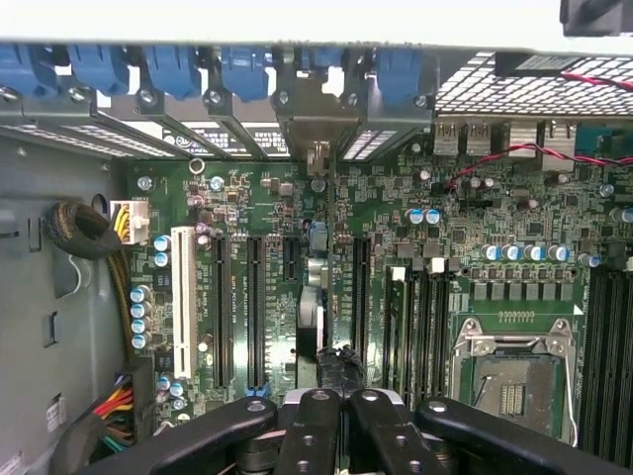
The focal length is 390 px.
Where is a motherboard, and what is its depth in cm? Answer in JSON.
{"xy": [453, 284], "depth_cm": 23.1}
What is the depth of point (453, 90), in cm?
15.3
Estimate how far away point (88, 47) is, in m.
0.100
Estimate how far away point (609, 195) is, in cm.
22.8
